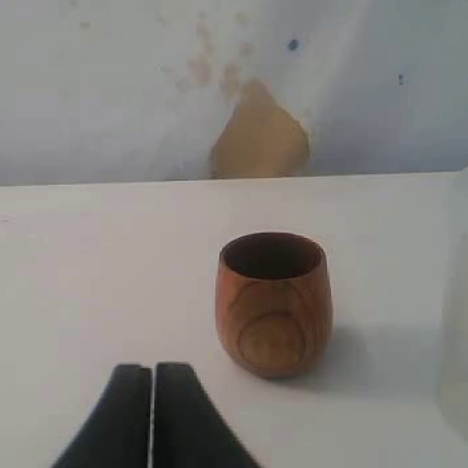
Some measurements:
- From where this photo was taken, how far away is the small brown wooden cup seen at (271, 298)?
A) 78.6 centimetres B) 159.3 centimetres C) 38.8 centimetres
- C
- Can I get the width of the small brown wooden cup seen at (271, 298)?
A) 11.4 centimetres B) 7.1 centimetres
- B
